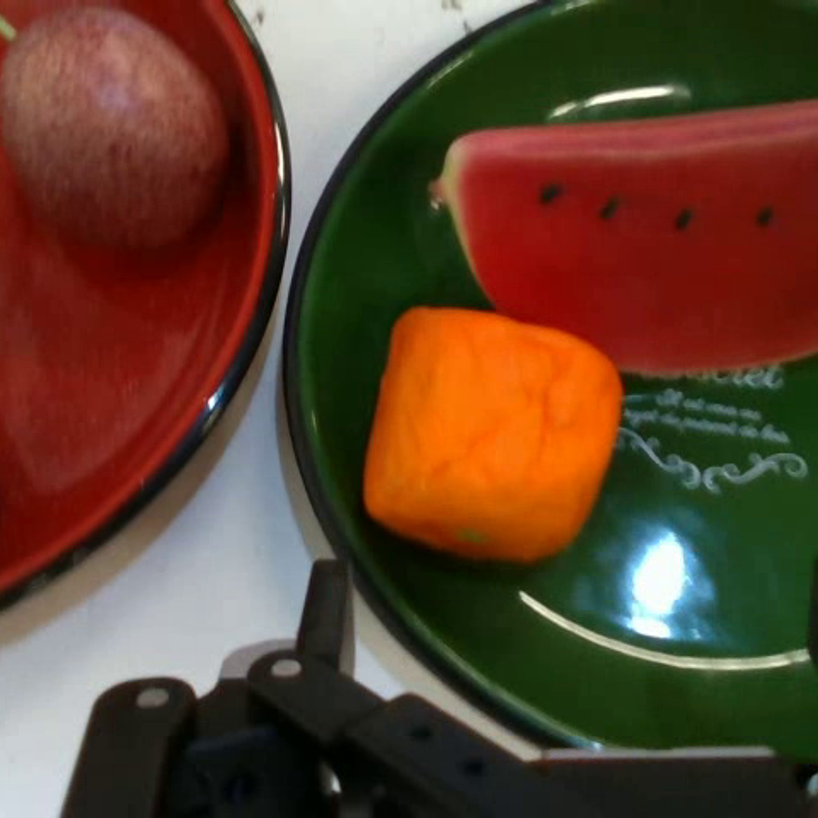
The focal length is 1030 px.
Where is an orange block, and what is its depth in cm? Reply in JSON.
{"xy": [489, 435], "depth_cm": 23.3}
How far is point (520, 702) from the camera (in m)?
0.24
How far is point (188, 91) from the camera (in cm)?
28.3
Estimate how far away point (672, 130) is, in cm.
23.2
